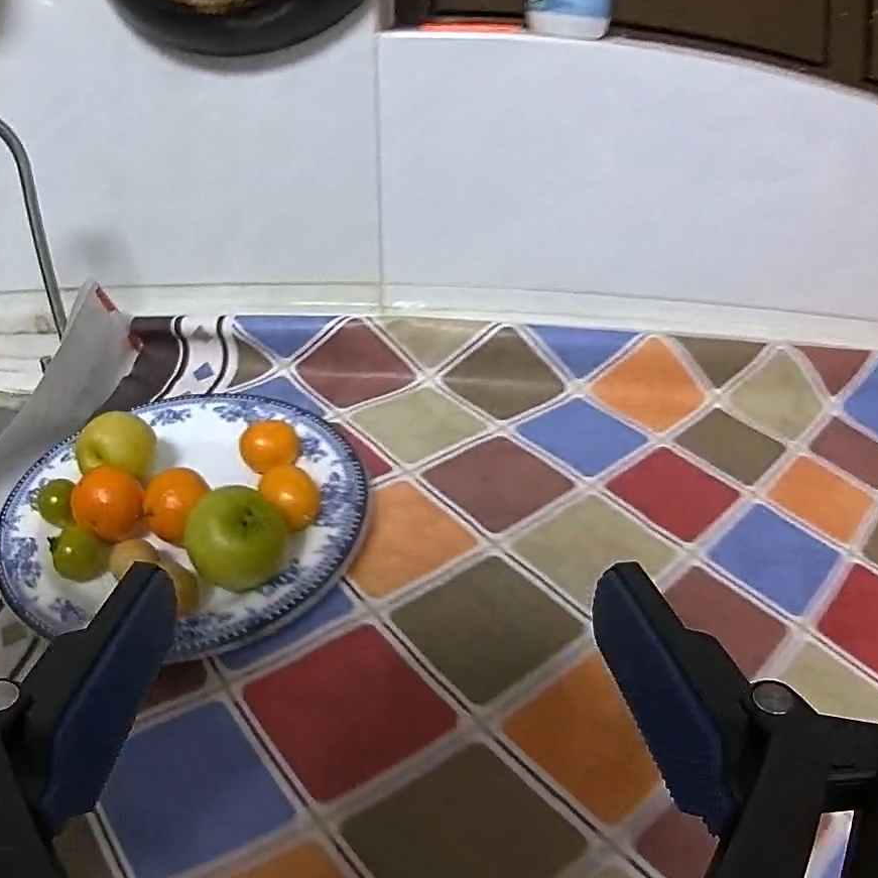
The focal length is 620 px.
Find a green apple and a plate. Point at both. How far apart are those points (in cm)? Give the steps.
Green apple: at (238, 535), depth ≈ 26.9 cm
Plate: at (200, 430), depth ≈ 39.7 cm
Gap in the image plane ≈ 6.8 cm
Depth gap = 39.7 − 26.9 = 12.8 cm
Straight-line distance = √(gap in the image plane² + depth gap²) = √(6.8² + 12.8²) = 14.5 cm
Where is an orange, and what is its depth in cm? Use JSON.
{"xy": [176, 490], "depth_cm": 29.9}
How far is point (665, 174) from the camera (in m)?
0.39
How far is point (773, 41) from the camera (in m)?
0.37
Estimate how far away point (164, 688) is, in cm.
23.9
